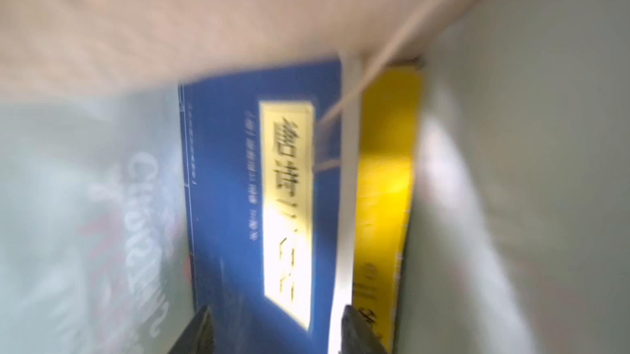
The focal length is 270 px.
(1) Robot, how far are your fingertips from the yellow book at (385, 177)?
Solution: Around 9.2 centimeters to the yellow book at (385, 177).
(2) The gripper should point straight at the navy book at (229, 199). How far must it move in each in-plane direction?
Solution: Go 2.7 centimeters left and 0.2 centimeters up.
(3) Robot self-check: advance 4 centimeters in gripper direction; still short of the navy book at (229, 199)?
Solution: Yes.
